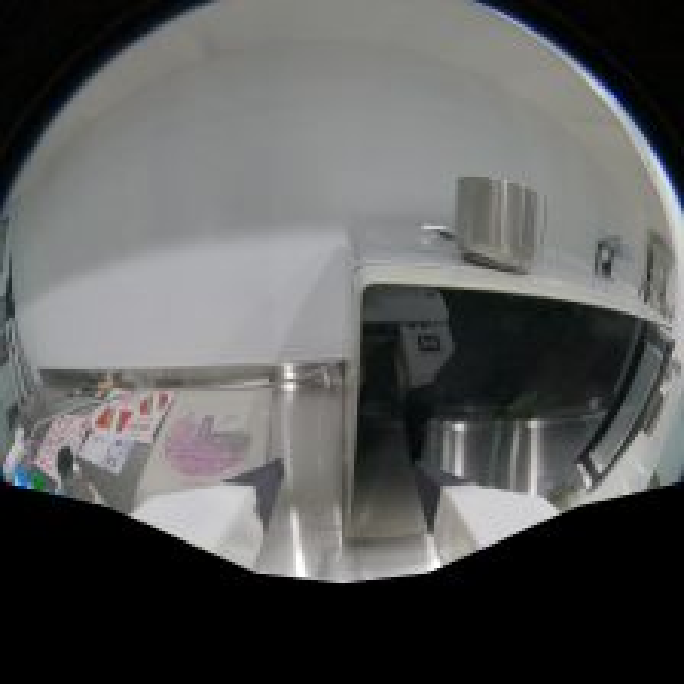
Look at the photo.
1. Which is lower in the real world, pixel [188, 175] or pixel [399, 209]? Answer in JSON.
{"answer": "pixel [399, 209]"}
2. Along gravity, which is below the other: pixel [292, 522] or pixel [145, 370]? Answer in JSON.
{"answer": "pixel [292, 522]"}
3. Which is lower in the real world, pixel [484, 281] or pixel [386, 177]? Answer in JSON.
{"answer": "pixel [484, 281]"}
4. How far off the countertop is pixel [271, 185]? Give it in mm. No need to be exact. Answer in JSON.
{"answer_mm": 381}
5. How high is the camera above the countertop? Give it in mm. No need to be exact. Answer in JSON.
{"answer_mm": 321}
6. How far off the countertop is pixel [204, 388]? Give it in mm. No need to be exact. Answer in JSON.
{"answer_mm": 0}
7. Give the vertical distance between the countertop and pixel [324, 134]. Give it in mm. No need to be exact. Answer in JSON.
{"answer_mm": 474}
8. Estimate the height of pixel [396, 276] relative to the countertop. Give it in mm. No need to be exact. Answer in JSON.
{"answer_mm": 294}
